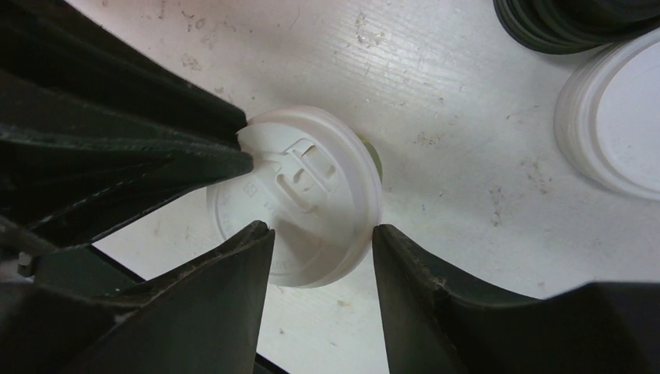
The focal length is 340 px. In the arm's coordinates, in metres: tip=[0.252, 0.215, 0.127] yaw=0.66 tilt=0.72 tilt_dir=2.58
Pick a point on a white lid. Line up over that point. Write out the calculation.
White lid: at (310, 191)
Spot straight below the gripper: (320, 227)
Offset right in the picture ≈ -0.005 m
Offset up in the picture ≈ 0.016 m
Picture right, in the arm's axes = (cos(yaw), sin(yaw)) = (cos(0.66), sin(0.66)) = (0.790, 0.613)
Picture up, in the arm's axes = (-sin(yaw), cos(yaw)) = (-0.613, 0.790)
Move = offset right × picture right + offset up × picture up = -0.005 × (0.790, 0.613) + 0.016 × (-0.613, 0.790) = (-0.014, 0.010) m
Target = tip + move = (0.252, 0.215) + (-0.014, 0.010) = (0.238, 0.225) m
Length of the move = √((-0.014)² + 0.010²) = 0.017 m
Lined up already (within 0.02 m)? 0.017 < 0.02, so yes
